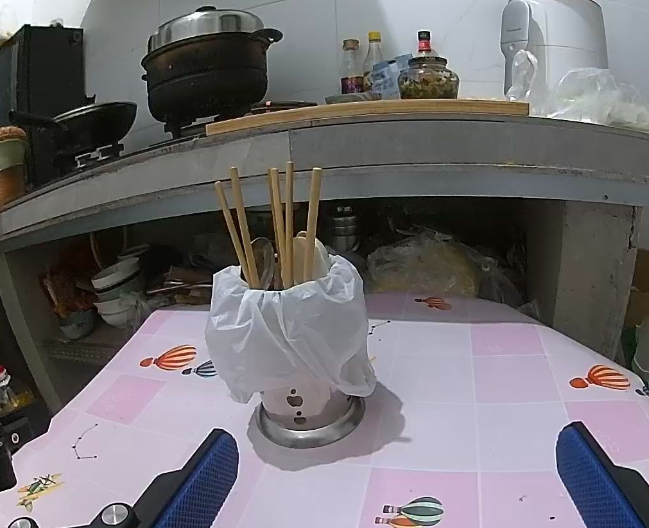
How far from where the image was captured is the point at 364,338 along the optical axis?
0.347 m

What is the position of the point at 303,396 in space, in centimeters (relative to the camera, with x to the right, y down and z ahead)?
(-2.1, 12.2, 35.3)

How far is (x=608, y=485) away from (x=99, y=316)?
1.215m

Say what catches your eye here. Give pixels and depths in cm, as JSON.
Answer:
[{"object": "white plastic bag", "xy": [290, 334], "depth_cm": 31.2}, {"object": "concrete kitchen counter", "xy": [463, 142], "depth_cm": 45.2}, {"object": "chopsticks", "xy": [279, 225], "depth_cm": 36.7}, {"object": "black pot", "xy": [207, 71], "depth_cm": 69.8}, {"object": "pale spoon", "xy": [317, 257], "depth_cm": 34.9}, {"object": "metal holder", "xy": [311, 412], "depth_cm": 36.1}]

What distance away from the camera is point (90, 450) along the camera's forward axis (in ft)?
1.227

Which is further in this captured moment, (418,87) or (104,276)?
(104,276)

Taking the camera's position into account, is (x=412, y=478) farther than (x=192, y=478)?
Yes

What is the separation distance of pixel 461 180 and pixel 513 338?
22.9 centimetres

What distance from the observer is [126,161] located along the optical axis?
1.938ft

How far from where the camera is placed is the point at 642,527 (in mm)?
46

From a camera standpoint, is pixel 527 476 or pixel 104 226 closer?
pixel 527 476

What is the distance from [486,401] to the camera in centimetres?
38.3

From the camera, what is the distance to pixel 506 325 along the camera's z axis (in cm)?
52.8

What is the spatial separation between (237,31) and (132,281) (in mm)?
643

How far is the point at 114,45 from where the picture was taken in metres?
1.134

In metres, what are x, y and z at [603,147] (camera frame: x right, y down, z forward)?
(0.344, -0.165, 0.398)

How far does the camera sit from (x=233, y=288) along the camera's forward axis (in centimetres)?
32.9

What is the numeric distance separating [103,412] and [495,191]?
612 mm
